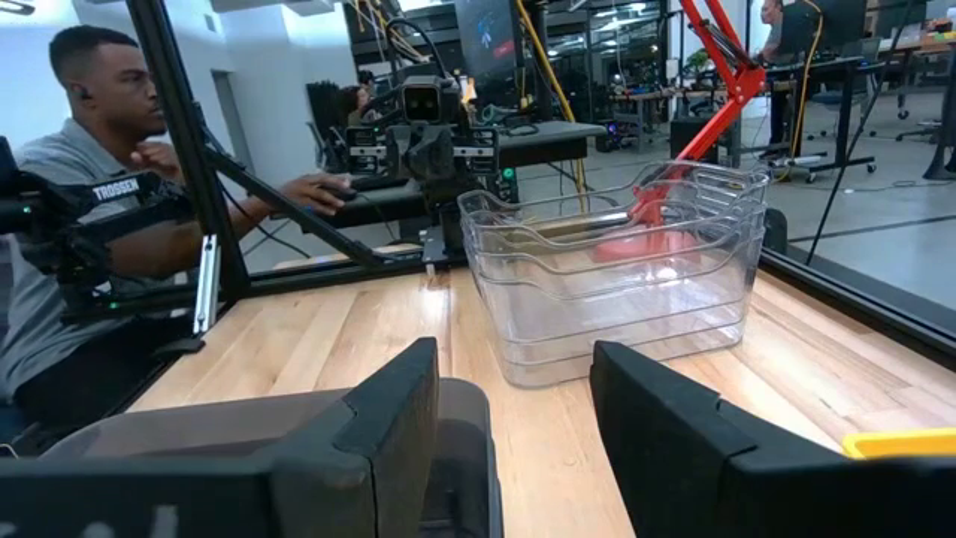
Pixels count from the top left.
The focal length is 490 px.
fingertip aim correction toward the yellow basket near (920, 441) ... 19 centimetres to the right, then 10 centimetres down
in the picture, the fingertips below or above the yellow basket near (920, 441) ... above
